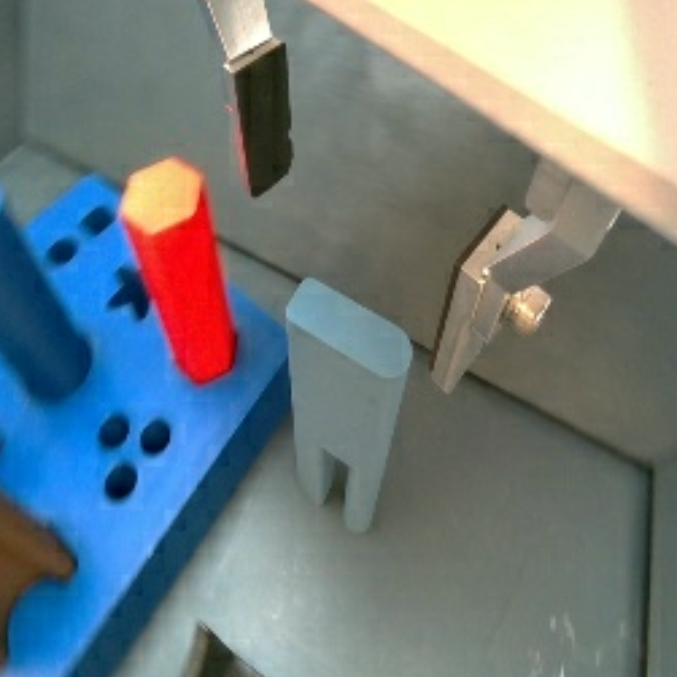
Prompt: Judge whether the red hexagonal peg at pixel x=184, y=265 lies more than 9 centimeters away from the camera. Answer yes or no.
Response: Yes

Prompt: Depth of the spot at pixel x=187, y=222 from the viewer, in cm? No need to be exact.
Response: It's 20 centimeters away.

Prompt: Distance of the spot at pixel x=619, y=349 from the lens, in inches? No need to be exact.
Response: About 12 inches.

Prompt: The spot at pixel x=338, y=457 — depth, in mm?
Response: I'd say 224 millimeters.

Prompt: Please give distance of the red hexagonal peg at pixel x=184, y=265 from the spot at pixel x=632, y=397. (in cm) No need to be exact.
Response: approx 31 centimeters

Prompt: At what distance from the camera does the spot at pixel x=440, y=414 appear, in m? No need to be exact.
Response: Depth: 0.32 meters.

